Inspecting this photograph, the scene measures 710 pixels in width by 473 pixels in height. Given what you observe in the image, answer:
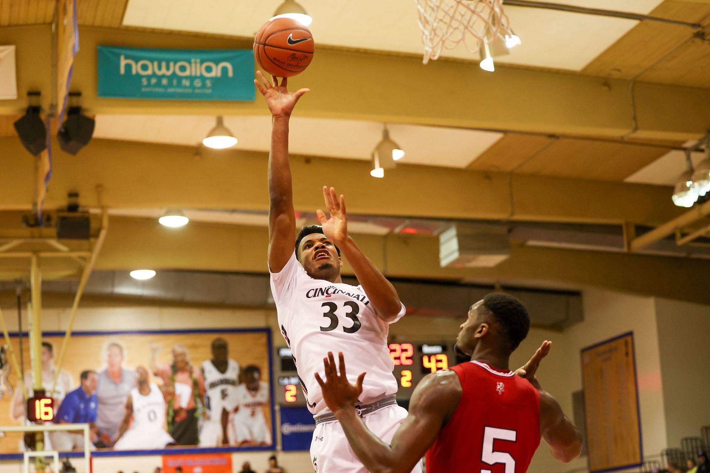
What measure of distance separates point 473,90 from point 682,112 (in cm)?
267

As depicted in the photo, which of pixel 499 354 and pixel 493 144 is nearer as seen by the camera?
pixel 499 354

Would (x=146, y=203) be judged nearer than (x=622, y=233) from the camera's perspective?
Yes

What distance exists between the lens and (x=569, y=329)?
2112 centimetres

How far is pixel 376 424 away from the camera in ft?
13.0

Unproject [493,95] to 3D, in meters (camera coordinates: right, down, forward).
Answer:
(1.56, -1.59, 10.17)

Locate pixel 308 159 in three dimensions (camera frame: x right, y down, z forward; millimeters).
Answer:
(-664, -1112, 12992)

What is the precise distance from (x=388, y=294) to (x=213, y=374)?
50.3 feet

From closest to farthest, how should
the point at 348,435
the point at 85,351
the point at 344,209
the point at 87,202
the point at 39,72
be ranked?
the point at 348,435 → the point at 344,209 → the point at 39,72 → the point at 87,202 → the point at 85,351

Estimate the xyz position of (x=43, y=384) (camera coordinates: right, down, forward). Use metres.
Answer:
(-6.29, 2.99, 18.22)

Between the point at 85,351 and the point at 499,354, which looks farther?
the point at 85,351

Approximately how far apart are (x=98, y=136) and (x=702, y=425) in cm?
1228

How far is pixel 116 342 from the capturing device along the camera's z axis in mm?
18641

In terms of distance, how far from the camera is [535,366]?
3.98m

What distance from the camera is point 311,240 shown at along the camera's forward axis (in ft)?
14.8

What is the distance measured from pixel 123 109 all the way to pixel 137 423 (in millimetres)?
10309

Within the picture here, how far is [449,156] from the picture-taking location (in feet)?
42.4

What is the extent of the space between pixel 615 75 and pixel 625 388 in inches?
374

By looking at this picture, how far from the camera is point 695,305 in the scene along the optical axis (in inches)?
706

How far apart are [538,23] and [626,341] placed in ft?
35.4

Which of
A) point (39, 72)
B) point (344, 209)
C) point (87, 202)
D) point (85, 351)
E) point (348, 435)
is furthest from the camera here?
point (85, 351)

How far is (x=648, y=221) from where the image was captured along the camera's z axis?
14.0 m

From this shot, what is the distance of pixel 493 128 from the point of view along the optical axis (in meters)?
10.3
